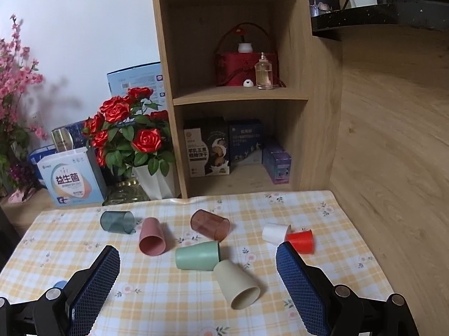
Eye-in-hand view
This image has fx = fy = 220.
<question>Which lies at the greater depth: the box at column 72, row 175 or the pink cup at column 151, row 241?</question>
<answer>the box</answer>
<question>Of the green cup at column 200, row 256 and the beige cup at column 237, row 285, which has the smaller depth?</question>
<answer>the beige cup</answer>
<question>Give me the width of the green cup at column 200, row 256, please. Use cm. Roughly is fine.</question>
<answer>6 cm</answer>
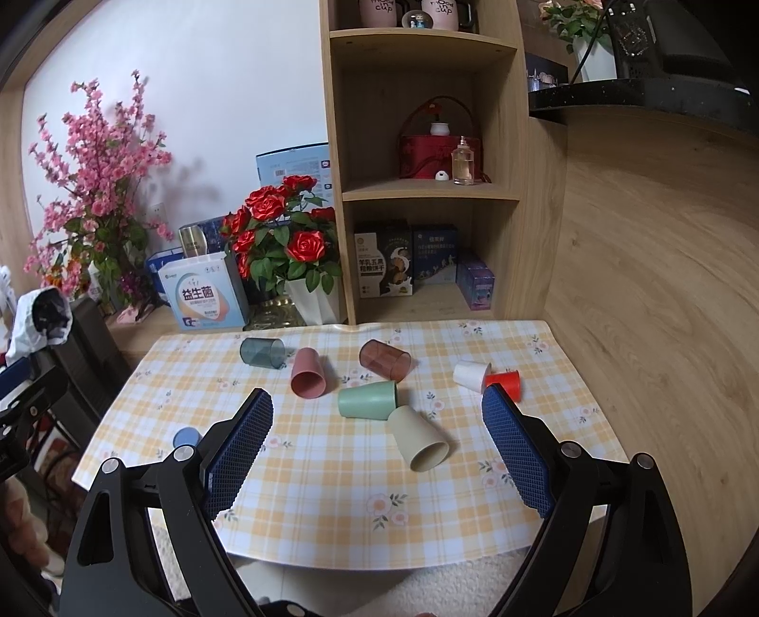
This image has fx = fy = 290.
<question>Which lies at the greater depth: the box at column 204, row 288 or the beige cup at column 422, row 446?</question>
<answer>the box</answer>
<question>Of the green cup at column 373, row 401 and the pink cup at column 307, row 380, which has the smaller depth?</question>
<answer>the green cup</answer>
